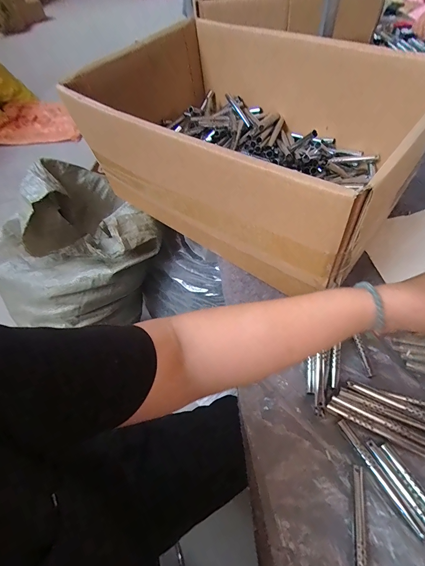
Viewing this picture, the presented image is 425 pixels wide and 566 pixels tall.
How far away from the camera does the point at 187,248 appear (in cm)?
65.0

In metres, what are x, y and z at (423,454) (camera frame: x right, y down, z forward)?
(0.222, 0.180, 0.304)

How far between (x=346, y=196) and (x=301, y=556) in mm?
328

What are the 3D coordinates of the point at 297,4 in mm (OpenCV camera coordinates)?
(208, -684, 706)

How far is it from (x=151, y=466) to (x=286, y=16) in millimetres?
1029

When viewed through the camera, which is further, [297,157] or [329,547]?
[297,157]

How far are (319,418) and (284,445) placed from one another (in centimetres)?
5.4

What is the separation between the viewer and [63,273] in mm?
650

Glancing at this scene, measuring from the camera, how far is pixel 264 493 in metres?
0.30

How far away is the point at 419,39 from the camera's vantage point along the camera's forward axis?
3.195 feet

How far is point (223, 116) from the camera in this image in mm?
619

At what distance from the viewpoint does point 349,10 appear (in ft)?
1.95

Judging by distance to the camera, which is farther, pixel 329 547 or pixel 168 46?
pixel 168 46

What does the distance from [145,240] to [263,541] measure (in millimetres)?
463

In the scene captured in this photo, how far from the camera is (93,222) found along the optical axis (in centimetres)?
74.3

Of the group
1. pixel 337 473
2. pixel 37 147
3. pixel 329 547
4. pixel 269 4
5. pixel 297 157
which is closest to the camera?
pixel 329 547

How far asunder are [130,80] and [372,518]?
0.73 meters

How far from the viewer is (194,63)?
0.61 metres

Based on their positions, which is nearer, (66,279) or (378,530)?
(378,530)

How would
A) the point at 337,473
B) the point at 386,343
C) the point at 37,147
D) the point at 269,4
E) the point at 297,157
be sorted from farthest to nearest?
the point at 37,147 → the point at 269,4 → the point at 297,157 → the point at 386,343 → the point at 337,473

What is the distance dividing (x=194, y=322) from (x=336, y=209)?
170 mm

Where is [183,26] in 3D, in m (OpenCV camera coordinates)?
(-0.054, -0.488, 0.559)

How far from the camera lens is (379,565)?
263 millimetres
